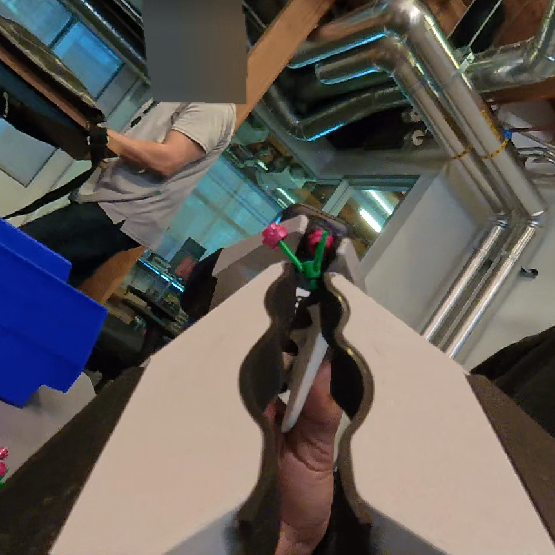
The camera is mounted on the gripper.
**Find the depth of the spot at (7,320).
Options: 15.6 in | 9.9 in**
15.6 in

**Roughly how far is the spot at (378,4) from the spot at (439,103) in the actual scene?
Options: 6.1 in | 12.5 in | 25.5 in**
25.5 in

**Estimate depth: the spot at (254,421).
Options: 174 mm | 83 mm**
83 mm

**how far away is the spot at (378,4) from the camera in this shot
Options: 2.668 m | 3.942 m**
2.668 m

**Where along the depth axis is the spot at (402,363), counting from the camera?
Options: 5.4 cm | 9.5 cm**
9.5 cm

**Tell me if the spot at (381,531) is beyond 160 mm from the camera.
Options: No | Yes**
No

